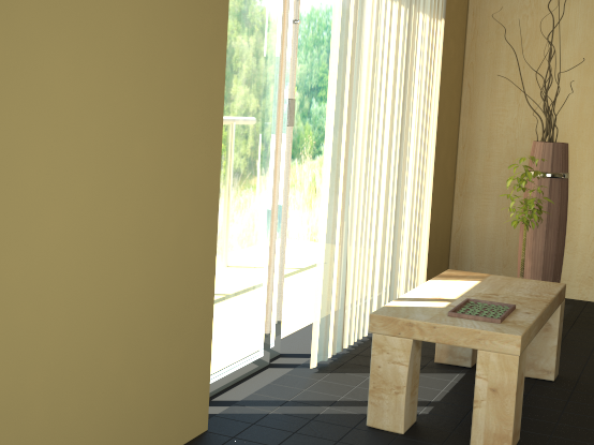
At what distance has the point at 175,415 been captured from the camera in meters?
2.98

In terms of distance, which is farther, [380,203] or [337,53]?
[380,203]

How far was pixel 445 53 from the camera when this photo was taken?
5.60 meters

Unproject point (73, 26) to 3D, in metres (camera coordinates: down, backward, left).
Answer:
(-0.48, -2.29, 0.54)

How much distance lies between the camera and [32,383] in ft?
7.52

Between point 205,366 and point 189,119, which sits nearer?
point 189,119

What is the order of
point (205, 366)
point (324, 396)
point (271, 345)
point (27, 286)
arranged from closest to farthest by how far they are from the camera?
point (27, 286) → point (205, 366) → point (324, 396) → point (271, 345)

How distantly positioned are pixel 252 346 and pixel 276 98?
1.02 m

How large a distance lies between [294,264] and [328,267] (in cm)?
254

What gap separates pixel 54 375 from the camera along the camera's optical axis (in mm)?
2371

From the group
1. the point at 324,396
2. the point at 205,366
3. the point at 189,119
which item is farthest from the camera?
the point at 324,396

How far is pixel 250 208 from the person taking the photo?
373 cm

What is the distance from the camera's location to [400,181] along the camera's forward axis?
4830 mm

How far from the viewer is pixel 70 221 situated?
2365 millimetres

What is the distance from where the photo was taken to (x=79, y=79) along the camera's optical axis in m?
2.34

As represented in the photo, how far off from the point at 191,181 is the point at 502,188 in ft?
11.5

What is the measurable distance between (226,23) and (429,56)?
2.29 metres

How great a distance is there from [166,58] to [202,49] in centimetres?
21

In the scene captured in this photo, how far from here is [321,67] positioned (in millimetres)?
8193

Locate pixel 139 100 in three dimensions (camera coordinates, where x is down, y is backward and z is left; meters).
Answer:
(-0.34, -2.60, 0.43)

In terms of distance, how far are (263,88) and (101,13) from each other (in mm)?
1385

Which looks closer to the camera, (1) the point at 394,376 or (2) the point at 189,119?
(2) the point at 189,119

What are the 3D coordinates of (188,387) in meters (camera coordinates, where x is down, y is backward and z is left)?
(0.53, -3.04, 0.35)
